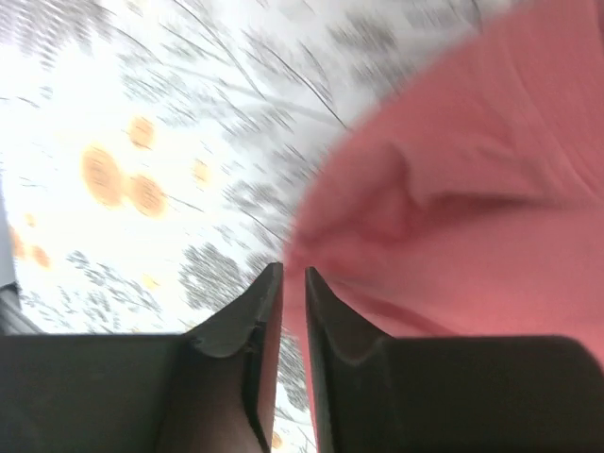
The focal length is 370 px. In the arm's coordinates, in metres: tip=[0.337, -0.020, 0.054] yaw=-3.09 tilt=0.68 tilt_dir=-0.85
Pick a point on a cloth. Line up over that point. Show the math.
Cloth: at (451, 221)
Going straight down, the gripper lands at: (314, 253)
Gap right in the picture: about 0.054 m
Gap up in the picture: about 0.022 m
Picture right, in the arm's axes = (cos(yaw), sin(yaw)) = (cos(-3.09), sin(-3.09)) = (-0.999, -0.052)
Picture up, in the arm's axes = (-sin(yaw), cos(yaw)) = (0.052, -0.999)
Move = gap right * picture right + gap up * picture up = 0.054 * (-0.999, -0.052) + 0.022 * (0.052, -0.999) = (-0.053, -0.025) m
Goal = tip + move = (0.337, -0.020) + (-0.053, -0.025) = (0.284, -0.045) m
Distance to move = sqrt((-0.053)^2 + (-0.025)^2) = 0.059 m
Already lined up (within 0.02 m)? 0.059 >= 0.02, so no
